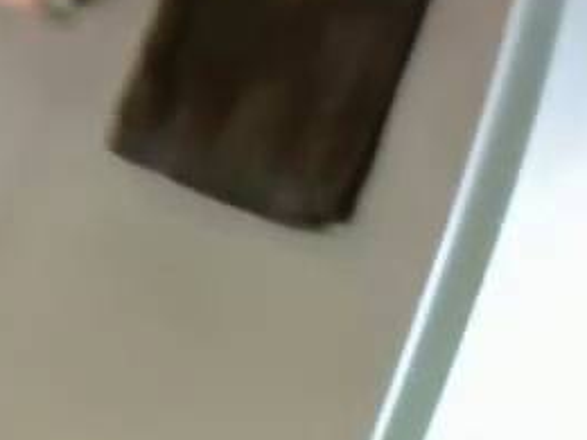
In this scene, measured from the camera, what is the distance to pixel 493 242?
0.366 metres

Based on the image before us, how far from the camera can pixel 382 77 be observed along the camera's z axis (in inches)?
15.76

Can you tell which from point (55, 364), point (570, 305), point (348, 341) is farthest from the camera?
point (55, 364)

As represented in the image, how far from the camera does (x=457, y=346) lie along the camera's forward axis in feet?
1.193

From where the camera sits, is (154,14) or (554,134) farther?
(154,14)

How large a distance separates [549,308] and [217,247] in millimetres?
175

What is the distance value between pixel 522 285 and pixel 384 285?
66mm

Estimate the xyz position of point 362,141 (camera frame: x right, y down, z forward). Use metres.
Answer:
(0.034, -0.038, 0.397)

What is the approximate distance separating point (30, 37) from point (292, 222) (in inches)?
9.64

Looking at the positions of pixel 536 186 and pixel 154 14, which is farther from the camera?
pixel 154 14

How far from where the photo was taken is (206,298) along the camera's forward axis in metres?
0.431

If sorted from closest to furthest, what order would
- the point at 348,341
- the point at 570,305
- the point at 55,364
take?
the point at 570,305 → the point at 348,341 → the point at 55,364

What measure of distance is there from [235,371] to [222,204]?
3.46 inches

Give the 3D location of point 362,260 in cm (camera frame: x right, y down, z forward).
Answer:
(3.3, 1.9, 39.6)

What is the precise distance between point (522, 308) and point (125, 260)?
22.2 centimetres

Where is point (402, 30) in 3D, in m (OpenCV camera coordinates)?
(0.055, -0.094, 0.400)

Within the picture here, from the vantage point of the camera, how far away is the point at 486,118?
1.157 feet

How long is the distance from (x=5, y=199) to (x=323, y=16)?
0.240 meters

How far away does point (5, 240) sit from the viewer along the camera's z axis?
1.662 feet

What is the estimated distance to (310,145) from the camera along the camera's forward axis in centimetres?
40.6

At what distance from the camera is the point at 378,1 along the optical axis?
1.340 feet

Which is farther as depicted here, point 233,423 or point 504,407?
point 233,423

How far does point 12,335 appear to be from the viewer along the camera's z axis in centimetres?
49.1
